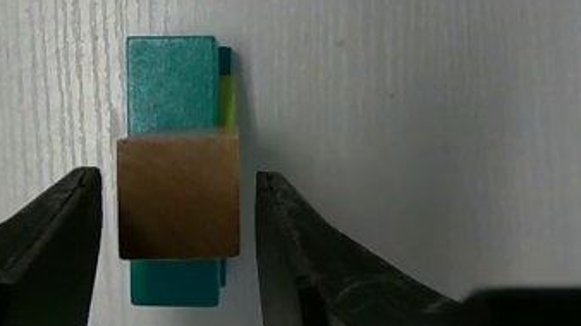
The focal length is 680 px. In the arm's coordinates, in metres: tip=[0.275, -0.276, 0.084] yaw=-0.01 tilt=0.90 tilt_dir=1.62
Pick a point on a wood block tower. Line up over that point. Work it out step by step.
Wood block tower: pixel (176, 191)
Where the gripper would land: (175, 186)
Offset right in the image: about 0.002 m
Offset up in the image: about 0.000 m
Image right, in the arm's axes = (cos(yaw), sin(yaw)) = (cos(-0.01), sin(-0.01)) = (1.000, -0.010)
Image up, in the arm's axes = (-sin(yaw), cos(yaw)) = (0.010, 1.000)
Move = offset right * image right + offset up * image up = 0.002 * (1.000, -0.010) + 0.000 * (0.010, 1.000) = (0.002, 0.000) m
New position = tip + move = (0.275, -0.276) + (0.002, 0.000) = (0.277, -0.276) m
Distance to move = sqrt(0.002^2 + 0.000^2) = 0.002 m
Lined up to begin with (within 0.02 m)? 0.002 < 0.02, so yes
